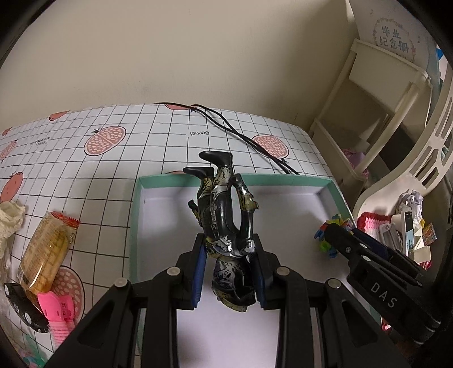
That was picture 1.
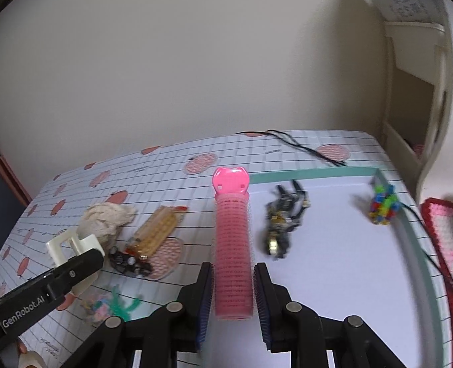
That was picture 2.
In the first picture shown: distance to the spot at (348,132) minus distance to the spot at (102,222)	29 cm
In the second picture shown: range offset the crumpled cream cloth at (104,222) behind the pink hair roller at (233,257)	15 cm
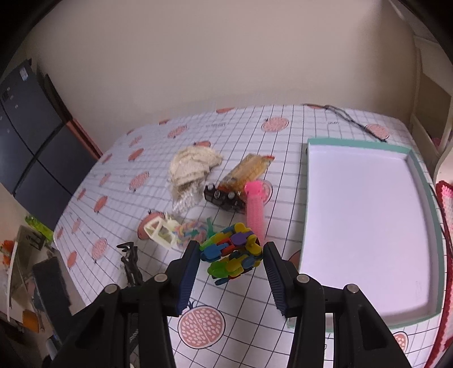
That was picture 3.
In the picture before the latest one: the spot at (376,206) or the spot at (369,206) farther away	The spot at (369,206)
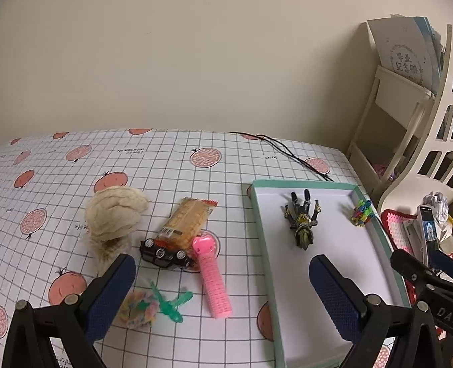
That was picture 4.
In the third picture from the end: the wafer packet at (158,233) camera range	25 cm
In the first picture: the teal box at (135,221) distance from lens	12 cm
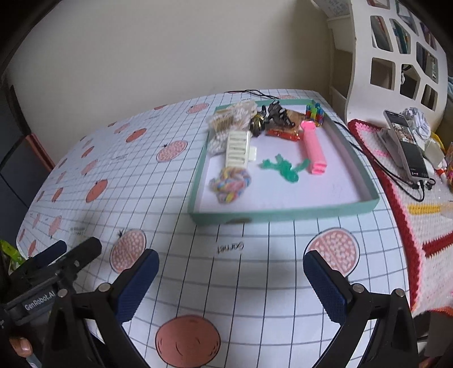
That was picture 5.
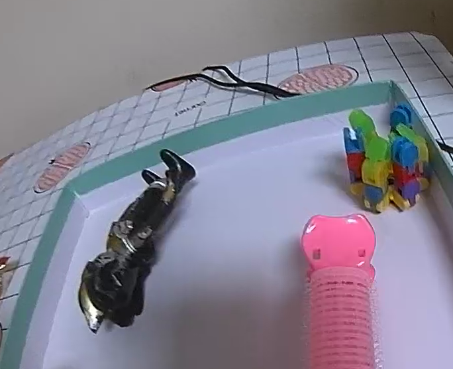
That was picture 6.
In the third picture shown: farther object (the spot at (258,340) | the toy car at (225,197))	The toy car at (225,197)
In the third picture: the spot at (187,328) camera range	18 cm
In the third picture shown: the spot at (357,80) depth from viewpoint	31 cm
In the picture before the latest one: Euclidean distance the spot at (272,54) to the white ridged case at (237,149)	48 cm
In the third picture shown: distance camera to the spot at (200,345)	16 cm
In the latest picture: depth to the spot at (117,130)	40 cm
